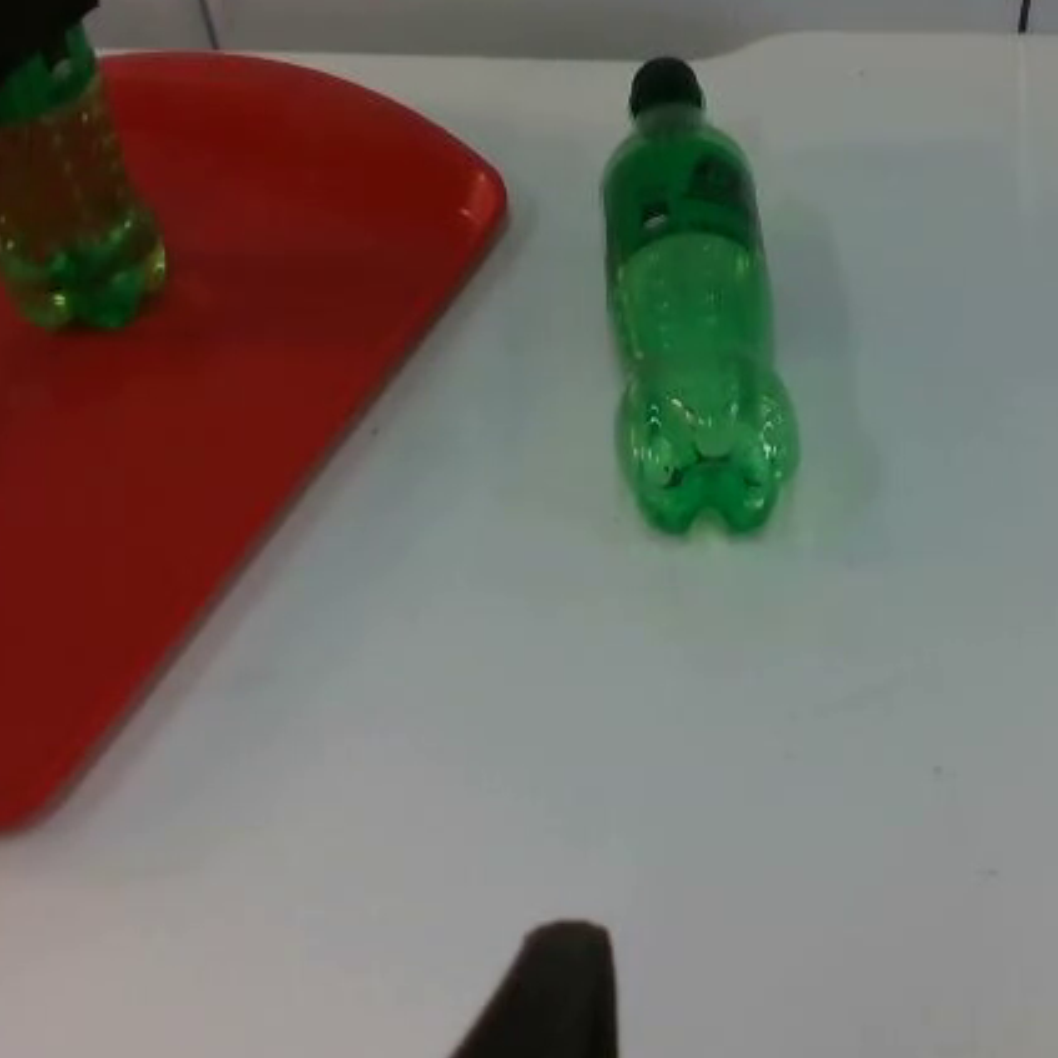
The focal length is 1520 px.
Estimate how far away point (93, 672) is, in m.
0.486
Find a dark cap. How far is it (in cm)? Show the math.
Location: (664, 81)
Edge pixels: (632, 89), (697, 81)
Size in the image = √((697 - 632)² + (89 - 81)²) = 65 px
Real size ≈ 2.6 cm
Distance = focal length × real size / size in the image = 1520 × 2.6 / 65 = 60.8 cm
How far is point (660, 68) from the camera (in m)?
0.627
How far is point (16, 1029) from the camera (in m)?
0.410
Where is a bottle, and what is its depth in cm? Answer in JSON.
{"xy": [709, 442], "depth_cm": 47.8}
